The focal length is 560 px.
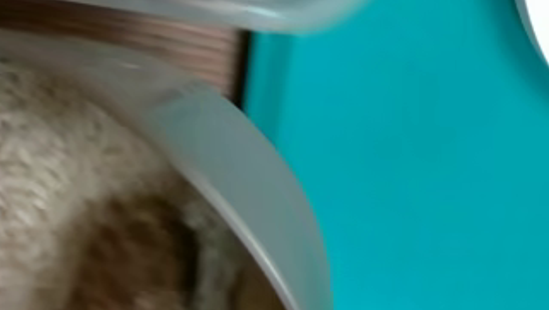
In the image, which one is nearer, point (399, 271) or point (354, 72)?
point (354, 72)

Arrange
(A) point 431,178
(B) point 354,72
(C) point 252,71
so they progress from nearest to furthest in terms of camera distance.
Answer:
(C) point 252,71 → (B) point 354,72 → (A) point 431,178

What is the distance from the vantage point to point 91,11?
0.184 meters

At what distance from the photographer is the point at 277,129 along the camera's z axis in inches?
8.22

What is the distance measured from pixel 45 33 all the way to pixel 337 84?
0.101m

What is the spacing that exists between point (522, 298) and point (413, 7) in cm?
16.1

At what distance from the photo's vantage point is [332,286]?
0.238 meters

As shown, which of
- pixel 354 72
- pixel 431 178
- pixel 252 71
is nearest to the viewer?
pixel 252 71

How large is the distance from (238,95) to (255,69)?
1.6 cm

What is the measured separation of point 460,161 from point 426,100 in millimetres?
34

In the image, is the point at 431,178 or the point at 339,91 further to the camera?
the point at 431,178

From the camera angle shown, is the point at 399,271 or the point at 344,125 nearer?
the point at 344,125

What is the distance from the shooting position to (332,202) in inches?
8.90

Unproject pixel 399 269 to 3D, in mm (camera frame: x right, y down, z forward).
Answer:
(56, 51, 245)

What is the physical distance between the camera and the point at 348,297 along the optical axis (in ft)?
0.791

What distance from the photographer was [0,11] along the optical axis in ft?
0.587

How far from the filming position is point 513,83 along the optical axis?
230 millimetres

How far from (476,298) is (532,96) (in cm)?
10.1

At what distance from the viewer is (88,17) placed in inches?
7.28

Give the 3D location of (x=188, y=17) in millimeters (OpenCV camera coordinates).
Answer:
(-28, -46, 192)

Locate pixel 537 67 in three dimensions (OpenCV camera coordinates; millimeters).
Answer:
(114, -38, 230)

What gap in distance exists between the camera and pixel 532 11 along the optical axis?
0.195m

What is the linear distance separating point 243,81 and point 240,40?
0.048 ft
